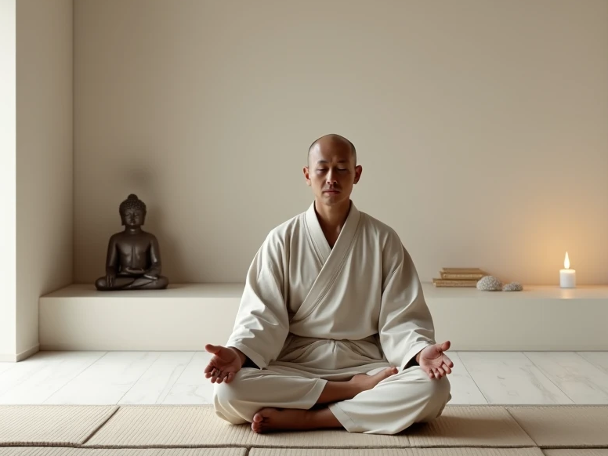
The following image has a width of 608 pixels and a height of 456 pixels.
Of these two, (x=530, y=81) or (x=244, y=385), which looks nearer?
(x=244, y=385)

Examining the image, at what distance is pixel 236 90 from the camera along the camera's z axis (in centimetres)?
459

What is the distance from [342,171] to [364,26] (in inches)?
87.3

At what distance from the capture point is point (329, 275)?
2626 mm

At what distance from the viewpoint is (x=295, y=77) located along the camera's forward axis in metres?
4.57

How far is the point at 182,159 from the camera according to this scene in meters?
4.61

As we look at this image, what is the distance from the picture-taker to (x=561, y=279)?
4350mm

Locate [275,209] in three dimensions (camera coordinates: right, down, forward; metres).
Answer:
(-0.18, -0.11, 4.59)

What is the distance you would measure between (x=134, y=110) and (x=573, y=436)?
3264mm

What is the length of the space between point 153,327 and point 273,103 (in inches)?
61.1

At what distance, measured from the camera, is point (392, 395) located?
235cm

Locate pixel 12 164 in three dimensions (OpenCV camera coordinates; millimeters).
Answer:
(-1464, -321, 3751)

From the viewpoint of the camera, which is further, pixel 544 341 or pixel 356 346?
pixel 544 341

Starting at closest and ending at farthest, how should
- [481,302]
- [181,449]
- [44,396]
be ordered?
1. [181,449]
2. [44,396]
3. [481,302]

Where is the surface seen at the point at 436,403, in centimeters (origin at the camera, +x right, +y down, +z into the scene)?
(42, 56, 234)

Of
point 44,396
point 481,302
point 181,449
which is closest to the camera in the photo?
point 181,449

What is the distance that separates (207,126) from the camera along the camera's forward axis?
15.1 ft

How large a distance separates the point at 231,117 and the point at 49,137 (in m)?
1.07

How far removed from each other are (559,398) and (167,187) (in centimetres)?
269

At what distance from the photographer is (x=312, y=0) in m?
4.55

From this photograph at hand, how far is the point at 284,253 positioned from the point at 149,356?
154 centimetres

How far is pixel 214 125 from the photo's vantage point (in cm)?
459
